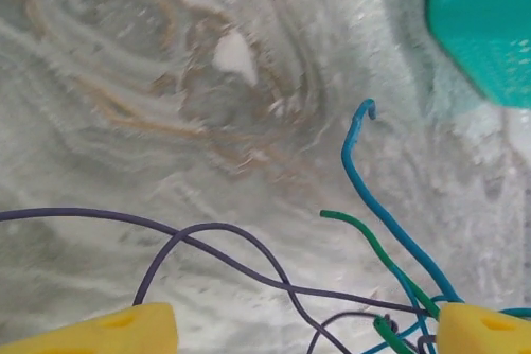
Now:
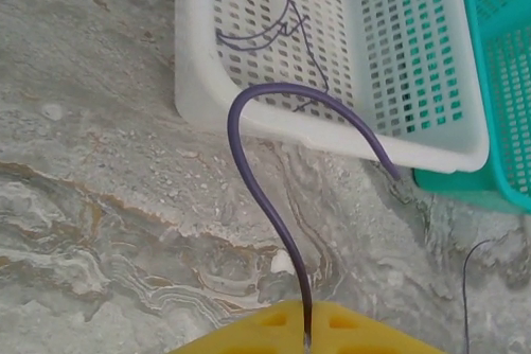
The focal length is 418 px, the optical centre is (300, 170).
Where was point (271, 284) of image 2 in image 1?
[212, 90]
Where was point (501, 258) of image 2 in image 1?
[485, 159]
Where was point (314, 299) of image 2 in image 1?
[285, 144]
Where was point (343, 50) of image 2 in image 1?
out of view
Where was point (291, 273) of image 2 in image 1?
[251, 84]
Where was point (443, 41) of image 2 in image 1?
out of view
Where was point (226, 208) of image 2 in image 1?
out of view
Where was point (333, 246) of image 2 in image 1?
[322, 64]
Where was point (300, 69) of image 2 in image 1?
out of view
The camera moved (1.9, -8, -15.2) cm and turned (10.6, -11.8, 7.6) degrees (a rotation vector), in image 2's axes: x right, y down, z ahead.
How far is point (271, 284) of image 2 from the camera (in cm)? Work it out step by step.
Same point in image 1: (212, 90)
Lens distortion: small
With the camera's turn undone = (212, 90) rotated by (-10.6, 11.8, -7.6) degrees = (296, 175)
Shift in y = 175 - 284 = -109 px
Pixels from centre = 175 - 170 = 5 px
Depth = (focal length * move down - pixels from centre * move ahead) / shift = (418 * (-8) - 5 * (-15.2)) / (-109) = (-3344 - (-76)) / (-109) = -3268 / (-109) = 30.0 cm
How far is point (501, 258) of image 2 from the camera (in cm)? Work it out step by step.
Same point in image 1: (485, 159)
Lens distortion: small
With the camera's turn undone = (485, 159) rotated by (-10.6, 11.8, -7.6) degrees = (604, 206)
Shift in x = 604 - 501 = 103 px
Pixels from centre = 604 - 300 = 304 px
Depth = (focal length * move right - pixels from centre * move ahead) / shift = (418 * 1.9 - 304 * (-15.2)) / 103 = (794.2 - (-4620.8)) / 103 = 5415 / 103 = 52.6 cm
